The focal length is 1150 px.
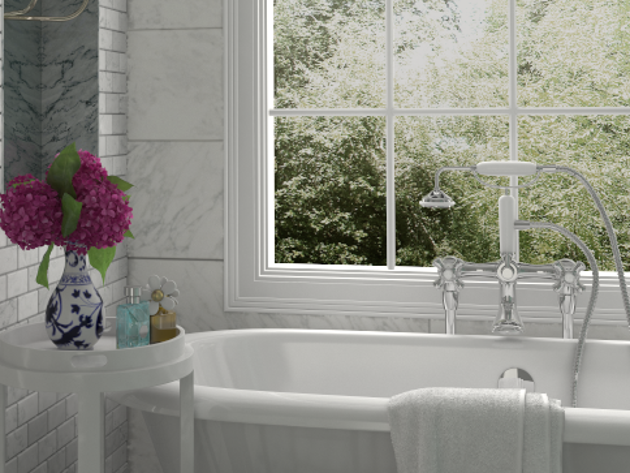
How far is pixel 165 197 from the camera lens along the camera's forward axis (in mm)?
3775

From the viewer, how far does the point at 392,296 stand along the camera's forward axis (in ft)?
12.1

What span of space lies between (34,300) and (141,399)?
1.64ft

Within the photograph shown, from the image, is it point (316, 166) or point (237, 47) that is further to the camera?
point (316, 166)

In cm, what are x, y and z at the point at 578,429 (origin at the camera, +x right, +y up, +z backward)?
(55, -40, -253)

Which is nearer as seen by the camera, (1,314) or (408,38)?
(1,314)

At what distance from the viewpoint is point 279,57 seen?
880 cm

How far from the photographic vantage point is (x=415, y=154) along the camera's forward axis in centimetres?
872

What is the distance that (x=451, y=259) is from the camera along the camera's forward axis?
3.46 metres

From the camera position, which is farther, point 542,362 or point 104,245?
point 542,362

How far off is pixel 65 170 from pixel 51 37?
109 centimetres

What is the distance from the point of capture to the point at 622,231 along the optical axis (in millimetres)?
8538

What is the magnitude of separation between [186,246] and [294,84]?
5.17 meters

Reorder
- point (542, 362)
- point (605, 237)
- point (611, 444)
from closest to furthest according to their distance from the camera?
point (611, 444) < point (542, 362) < point (605, 237)

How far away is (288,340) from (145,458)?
2.50ft

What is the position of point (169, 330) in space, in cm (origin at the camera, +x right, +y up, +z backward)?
(-104, -67, -837)

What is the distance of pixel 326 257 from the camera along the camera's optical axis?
8.90 metres

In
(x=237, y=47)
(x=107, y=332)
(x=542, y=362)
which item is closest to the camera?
(x=107, y=332)

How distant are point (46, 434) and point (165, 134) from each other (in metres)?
1.06

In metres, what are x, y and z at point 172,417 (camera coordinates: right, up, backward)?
(-0.34, -0.43, -2.81)

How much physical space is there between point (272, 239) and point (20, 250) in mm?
1057

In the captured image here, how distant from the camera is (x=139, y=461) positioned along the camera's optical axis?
3.88 m

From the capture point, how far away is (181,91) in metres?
3.73
